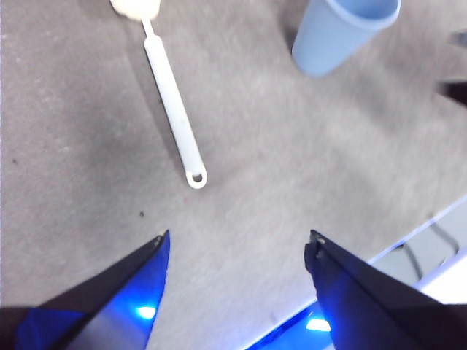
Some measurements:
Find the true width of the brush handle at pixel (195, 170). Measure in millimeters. 18 millimeters.
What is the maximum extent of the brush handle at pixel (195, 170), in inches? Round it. 7 inches.
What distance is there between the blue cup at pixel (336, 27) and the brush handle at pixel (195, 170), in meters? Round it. 0.20 meters.
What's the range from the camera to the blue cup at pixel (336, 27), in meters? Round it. 0.33 meters.
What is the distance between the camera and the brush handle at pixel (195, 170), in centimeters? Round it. 34 centimeters.
